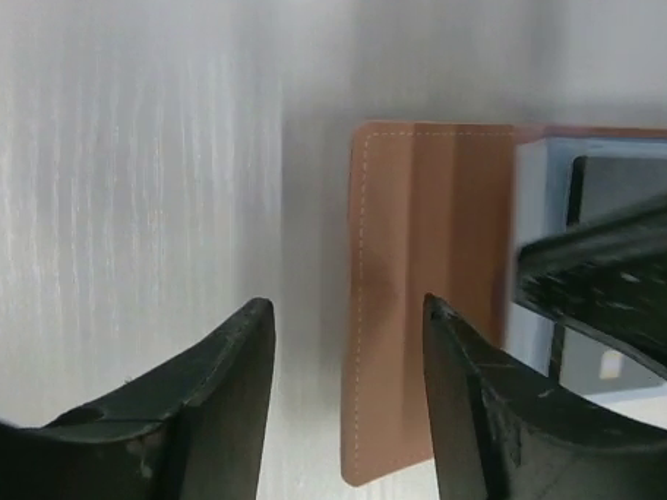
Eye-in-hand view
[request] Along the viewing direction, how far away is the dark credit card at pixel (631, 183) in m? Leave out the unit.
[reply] 0.194
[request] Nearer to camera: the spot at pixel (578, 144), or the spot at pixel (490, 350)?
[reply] spot at pixel (490, 350)
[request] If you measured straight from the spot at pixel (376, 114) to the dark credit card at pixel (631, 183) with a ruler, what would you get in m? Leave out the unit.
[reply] 0.094
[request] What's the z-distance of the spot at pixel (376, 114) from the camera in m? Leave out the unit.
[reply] 0.172
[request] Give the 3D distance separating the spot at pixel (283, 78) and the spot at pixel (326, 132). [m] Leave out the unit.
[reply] 0.020
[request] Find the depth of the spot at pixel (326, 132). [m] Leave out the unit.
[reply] 0.169
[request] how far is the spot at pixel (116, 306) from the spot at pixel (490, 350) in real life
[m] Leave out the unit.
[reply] 0.109
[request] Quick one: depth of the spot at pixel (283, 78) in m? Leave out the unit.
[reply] 0.162
